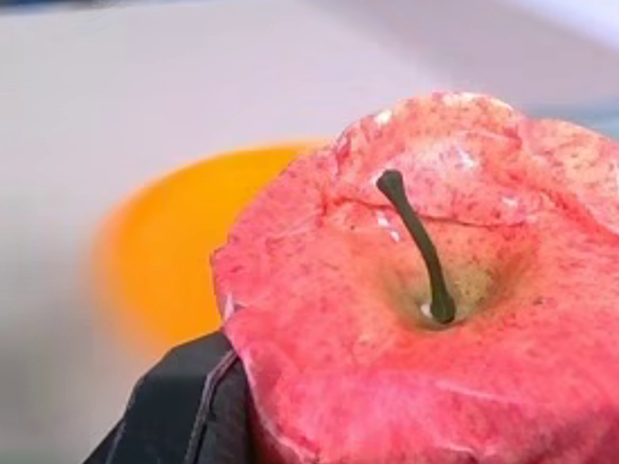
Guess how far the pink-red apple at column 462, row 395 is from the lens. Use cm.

7.6 cm

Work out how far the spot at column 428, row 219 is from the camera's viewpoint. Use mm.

104 mm

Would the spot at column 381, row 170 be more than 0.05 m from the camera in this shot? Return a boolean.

True

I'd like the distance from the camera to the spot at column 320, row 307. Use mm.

89 mm

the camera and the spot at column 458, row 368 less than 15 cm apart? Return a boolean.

True

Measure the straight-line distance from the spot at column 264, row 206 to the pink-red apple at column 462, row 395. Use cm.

3.9 cm

